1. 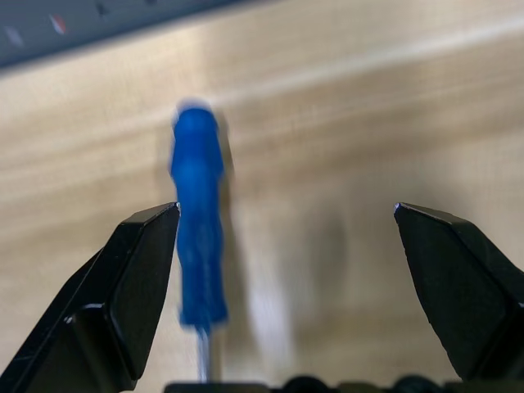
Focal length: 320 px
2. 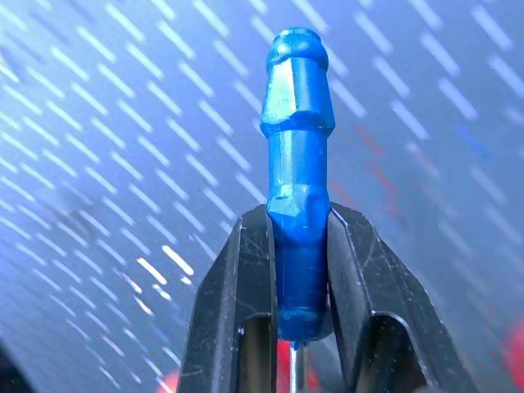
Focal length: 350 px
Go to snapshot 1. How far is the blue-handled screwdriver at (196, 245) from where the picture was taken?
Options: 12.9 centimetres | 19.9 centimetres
12.9 centimetres
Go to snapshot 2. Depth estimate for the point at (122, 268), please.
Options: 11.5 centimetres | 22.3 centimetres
22.3 centimetres
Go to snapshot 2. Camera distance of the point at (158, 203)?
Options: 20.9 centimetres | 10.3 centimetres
20.9 centimetres
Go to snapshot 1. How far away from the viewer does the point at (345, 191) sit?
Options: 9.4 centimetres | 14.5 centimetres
14.5 centimetres
